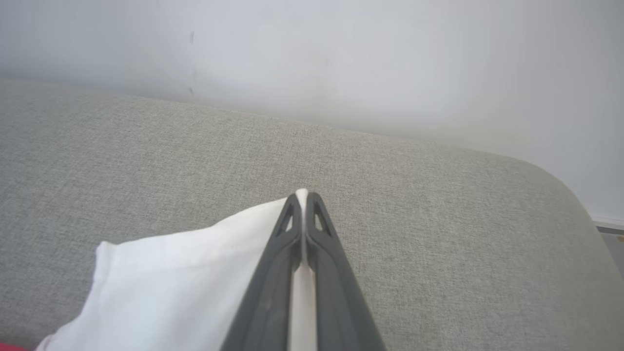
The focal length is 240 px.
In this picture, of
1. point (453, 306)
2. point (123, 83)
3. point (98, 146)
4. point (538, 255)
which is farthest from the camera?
point (123, 83)

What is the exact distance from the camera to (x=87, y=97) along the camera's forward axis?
0.707ft

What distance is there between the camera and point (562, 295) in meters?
0.145

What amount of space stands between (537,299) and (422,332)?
0.266ft

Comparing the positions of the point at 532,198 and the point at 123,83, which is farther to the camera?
the point at 123,83

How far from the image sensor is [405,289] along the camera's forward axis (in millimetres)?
139

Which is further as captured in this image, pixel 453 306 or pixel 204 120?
pixel 204 120

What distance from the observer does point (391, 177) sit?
0.601 ft

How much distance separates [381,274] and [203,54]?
14.71 inches

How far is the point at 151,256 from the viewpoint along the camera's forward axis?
0.138m

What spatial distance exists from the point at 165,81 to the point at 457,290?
1.512ft

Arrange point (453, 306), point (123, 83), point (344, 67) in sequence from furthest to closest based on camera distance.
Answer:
point (123, 83) > point (344, 67) > point (453, 306)

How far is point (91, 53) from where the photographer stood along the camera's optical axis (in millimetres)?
352

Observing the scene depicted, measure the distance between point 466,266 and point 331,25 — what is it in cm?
30.2

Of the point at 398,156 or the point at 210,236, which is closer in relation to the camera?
the point at 210,236

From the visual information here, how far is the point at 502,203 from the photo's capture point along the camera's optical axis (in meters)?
0.180

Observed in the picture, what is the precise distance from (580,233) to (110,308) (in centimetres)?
31.6

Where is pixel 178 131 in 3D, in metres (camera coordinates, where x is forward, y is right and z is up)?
(0.196, -0.110, 0.051)

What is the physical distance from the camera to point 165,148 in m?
0.184

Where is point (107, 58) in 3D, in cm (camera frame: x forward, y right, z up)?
(35.6, -31.6, 20.7)

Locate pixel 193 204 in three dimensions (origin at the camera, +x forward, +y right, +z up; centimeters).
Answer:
(15.8, -7.9, -0.8)

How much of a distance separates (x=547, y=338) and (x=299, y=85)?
373 mm

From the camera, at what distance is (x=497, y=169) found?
0.200m
